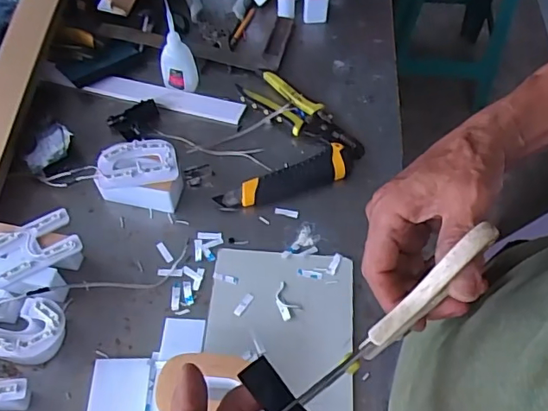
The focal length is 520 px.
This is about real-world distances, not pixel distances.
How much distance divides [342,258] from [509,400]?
0.287 m

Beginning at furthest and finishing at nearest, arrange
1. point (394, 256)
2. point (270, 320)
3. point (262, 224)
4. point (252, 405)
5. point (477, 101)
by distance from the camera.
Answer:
point (477, 101), point (262, 224), point (270, 320), point (394, 256), point (252, 405)

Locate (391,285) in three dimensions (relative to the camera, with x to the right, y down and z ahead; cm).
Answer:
(7.3, 5.0, 32.4)

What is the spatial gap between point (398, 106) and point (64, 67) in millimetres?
430

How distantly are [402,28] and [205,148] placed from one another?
1.298 m

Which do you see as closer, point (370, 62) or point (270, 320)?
point (270, 320)

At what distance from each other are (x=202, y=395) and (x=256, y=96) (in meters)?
0.444

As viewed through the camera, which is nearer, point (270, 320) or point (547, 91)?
point (547, 91)

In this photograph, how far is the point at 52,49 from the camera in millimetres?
666

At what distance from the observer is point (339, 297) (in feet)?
1.676

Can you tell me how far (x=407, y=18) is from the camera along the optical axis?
1.667 m

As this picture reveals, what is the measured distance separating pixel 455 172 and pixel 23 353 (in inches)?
14.79

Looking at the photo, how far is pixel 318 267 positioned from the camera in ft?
1.733

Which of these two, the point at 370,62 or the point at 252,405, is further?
the point at 370,62

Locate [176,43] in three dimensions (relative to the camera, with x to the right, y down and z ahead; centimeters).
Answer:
(-11.5, -19.2, 61.6)

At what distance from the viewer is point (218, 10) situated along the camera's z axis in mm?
745

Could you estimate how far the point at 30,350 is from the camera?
1.442 feet

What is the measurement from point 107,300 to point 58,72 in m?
0.326

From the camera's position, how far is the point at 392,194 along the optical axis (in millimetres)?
322

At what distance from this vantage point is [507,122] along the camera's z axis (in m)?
0.334

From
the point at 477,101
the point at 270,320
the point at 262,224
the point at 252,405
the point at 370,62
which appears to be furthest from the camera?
the point at 477,101

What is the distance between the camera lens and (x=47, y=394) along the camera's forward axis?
0.470 m

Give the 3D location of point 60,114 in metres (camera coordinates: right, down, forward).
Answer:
(-0.270, -0.116, 0.658)
